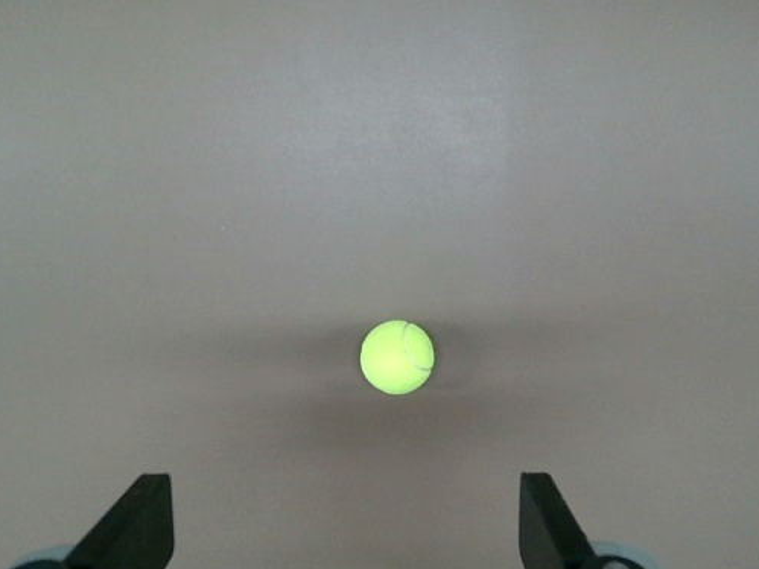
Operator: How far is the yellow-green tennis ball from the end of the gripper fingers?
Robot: 329 millimetres
